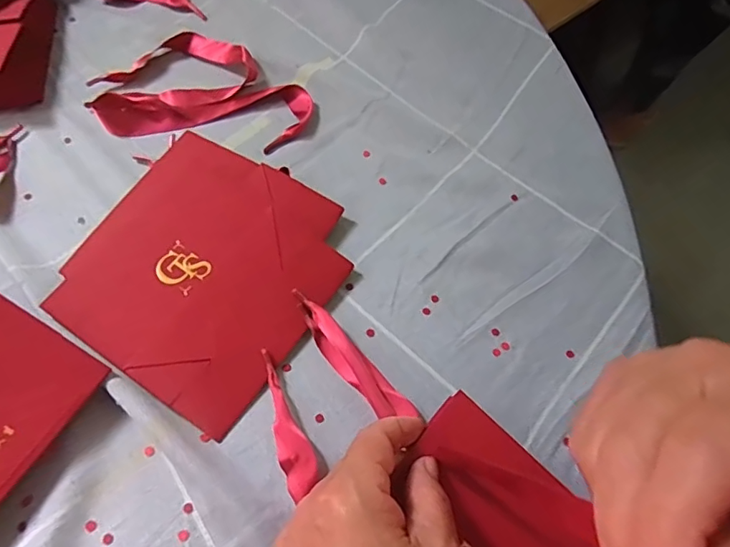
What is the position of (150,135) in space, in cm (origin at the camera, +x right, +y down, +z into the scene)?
(-17.0, -11.0, 40.8)

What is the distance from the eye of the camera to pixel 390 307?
34.2 cm

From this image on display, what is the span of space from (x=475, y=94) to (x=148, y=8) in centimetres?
32.3

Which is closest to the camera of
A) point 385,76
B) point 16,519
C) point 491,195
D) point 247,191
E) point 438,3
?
point 16,519

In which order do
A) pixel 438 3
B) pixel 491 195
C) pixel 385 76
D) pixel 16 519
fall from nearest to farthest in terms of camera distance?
pixel 16 519
pixel 491 195
pixel 385 76
pixel 438 3

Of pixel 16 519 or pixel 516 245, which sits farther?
pixel 516 245

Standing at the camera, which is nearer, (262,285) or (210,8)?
(262,285)

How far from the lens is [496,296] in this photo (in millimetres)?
349

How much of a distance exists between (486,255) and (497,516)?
6.80 inches

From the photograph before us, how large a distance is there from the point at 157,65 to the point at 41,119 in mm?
105

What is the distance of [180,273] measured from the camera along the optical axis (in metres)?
0.327

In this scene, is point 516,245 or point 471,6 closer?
point 516,245

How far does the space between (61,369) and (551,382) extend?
28.9 centimetres

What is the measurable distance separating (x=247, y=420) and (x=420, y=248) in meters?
0.163

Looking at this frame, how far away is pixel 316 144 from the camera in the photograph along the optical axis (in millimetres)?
409

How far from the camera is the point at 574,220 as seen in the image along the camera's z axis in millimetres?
385

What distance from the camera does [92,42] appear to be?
472 mm

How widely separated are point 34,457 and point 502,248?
31.4 cm

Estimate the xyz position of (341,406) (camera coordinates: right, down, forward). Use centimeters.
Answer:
(-1.4, 8.0, 30.7)

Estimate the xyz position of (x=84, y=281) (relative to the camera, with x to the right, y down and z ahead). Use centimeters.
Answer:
(-17.8, 0.5, 32.4)

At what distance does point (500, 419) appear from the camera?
30.6 cm

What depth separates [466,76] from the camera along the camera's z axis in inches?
18.18

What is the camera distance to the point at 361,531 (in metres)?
0.202
